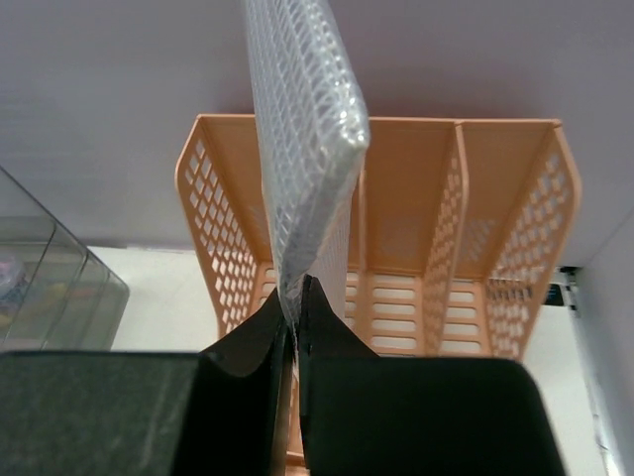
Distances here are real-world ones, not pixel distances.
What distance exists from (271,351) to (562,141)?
32.9 centimetres

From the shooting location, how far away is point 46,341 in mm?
437

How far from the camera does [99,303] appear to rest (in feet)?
1.718

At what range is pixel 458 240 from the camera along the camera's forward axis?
327 millimetres

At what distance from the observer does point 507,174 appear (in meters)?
0.368

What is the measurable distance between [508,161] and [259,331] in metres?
0.340

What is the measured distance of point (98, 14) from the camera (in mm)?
335

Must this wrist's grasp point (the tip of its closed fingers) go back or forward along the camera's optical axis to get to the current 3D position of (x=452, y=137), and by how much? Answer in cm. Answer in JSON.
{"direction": "forward", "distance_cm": 19.4}

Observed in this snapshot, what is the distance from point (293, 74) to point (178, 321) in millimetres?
525

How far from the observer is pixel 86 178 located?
52.0 centimetres

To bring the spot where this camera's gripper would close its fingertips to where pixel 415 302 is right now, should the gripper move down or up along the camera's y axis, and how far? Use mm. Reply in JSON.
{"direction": "down", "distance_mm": 64}

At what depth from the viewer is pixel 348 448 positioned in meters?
0.029

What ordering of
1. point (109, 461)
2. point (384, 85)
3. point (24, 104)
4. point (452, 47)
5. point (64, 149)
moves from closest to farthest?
point (109, 461) → point (452, 47) → point (384, 85) → point (24, 104) → point (64, 149)

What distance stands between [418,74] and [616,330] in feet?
1.251

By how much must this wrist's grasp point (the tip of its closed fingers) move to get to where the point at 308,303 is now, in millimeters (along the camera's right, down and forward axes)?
(4, 1, -35)

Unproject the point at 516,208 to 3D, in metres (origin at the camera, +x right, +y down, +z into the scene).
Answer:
(0.204, -0.036, 0.394)

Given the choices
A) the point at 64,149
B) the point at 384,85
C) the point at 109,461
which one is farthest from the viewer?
the point at 64,149

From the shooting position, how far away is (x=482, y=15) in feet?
0.978

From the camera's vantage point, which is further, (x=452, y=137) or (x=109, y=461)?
(x=452, y=137)

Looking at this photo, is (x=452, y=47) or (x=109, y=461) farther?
(x=452, y=47)

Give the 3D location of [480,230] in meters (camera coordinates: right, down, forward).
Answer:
(0.186, -0.015, 0.440)

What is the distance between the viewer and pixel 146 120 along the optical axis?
426 mm

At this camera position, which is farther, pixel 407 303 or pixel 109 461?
pixel 407 303

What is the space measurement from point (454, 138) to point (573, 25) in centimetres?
11.7

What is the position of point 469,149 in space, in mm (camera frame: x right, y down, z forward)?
(139, -86, 353)

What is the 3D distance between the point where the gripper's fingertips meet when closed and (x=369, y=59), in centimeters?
26.4

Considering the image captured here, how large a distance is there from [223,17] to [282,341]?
0.326 meters
